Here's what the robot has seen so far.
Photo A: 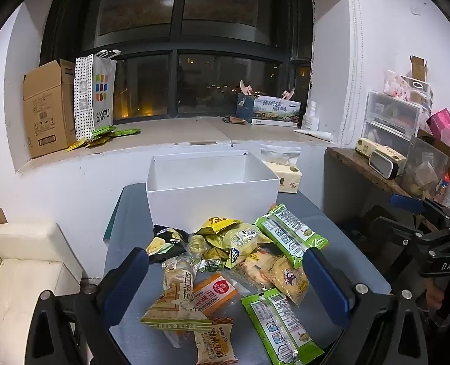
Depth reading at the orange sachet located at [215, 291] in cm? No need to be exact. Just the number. 27
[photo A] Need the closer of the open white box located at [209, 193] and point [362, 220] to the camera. open white box located at [209, 193]
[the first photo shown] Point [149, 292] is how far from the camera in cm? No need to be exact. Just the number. 26
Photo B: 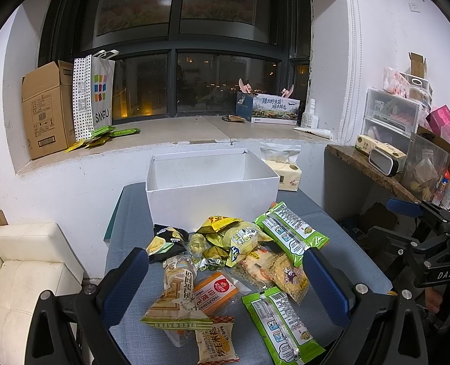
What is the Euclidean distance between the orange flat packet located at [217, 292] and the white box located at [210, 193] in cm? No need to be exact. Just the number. 19
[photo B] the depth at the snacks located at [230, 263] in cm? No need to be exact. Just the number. 31
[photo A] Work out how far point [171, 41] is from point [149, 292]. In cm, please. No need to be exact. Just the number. 113
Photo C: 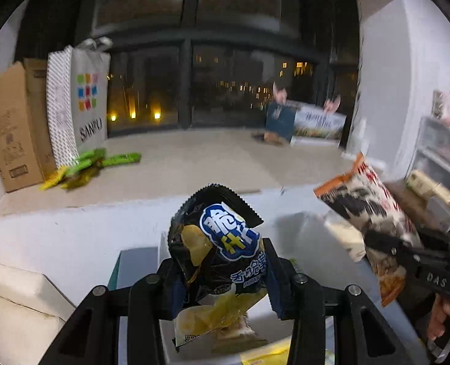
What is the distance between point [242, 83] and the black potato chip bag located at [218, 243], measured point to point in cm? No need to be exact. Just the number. 85
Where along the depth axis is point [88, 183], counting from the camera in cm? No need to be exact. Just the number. 37
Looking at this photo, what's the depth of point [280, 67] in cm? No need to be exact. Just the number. 77
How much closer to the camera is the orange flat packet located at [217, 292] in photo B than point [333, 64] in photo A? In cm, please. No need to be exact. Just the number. 42
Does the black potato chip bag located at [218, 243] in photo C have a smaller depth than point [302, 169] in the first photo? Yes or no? Yes.
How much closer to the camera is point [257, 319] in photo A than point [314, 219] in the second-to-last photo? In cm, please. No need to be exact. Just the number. 24
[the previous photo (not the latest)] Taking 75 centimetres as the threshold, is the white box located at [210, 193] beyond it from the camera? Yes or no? No.
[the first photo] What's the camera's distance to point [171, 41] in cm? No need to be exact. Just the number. 79
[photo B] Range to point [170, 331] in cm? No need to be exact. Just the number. 20
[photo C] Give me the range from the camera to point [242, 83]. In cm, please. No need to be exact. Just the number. 78
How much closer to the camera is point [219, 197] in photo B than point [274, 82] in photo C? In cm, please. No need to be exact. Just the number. 41
